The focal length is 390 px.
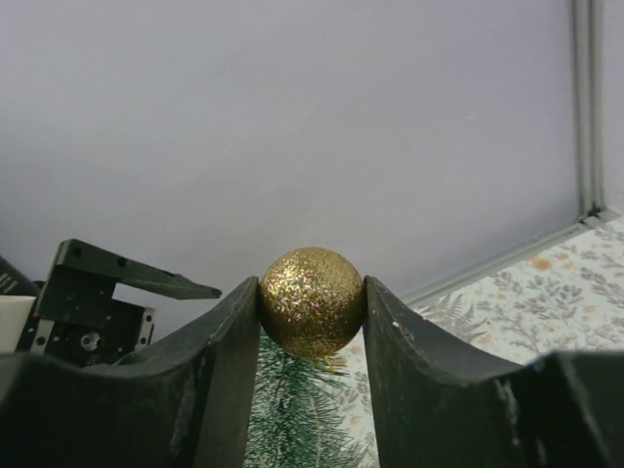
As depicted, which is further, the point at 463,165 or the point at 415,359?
the point at 463,165

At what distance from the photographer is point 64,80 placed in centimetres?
54.0

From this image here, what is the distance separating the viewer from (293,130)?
0.621 m

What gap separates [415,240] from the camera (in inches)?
30.10

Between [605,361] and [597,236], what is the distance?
2.695 feet

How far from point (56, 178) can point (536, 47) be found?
2.558 feet

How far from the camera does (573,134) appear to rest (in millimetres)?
695

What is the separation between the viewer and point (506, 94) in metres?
0.640

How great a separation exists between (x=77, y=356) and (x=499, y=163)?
2.287ft

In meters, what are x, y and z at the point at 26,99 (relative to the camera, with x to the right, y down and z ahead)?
(-0.400, -0.189, 0.545)

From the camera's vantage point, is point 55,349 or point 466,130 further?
point 466,130

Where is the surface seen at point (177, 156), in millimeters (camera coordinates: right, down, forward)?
(-212, -122, 616)

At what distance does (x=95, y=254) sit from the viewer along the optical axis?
0.980 ft

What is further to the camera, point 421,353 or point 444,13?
point 444,13

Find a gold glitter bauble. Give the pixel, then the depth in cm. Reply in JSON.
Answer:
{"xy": [312, 301], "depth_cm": 12.2}

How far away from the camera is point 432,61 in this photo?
0.597 metres

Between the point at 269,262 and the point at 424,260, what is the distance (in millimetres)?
315

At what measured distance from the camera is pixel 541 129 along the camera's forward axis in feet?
2.235
